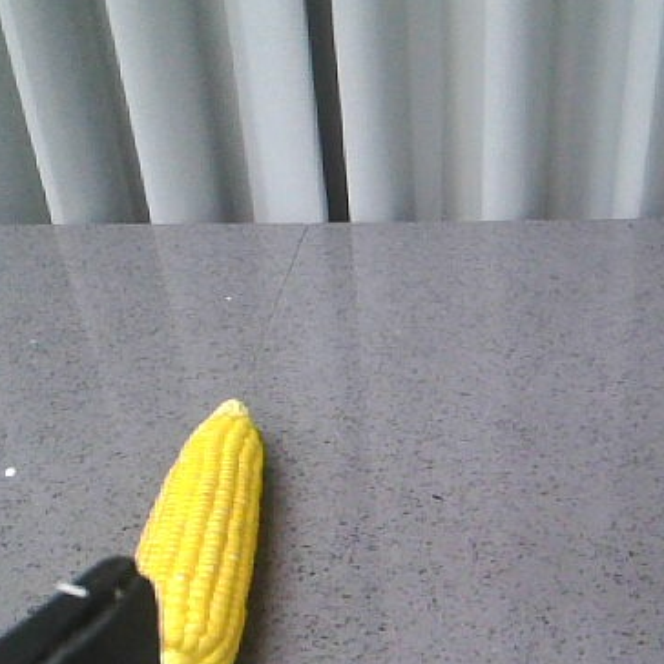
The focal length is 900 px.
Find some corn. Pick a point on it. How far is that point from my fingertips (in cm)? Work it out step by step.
Where the fingertips would meet: pixel (449, 615), depth ≈ 11.7 cm
Corn: pixel (199, 540), depth ≈ 37.0 cm
Forward = object depth - fingertip depth = 37.0 - 11.7 = 25.3 cm
Right of the fingertips ≈ -9.6 cm
Down from the fingertips ≈ 3.9 cm
Distance = √(forward² + right² + down²) = √(25.3² + (-9.6)² + 3.9²) = 27.3 cm
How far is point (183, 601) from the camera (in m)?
0.34
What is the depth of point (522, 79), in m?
0.69
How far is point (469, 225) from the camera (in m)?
0.76
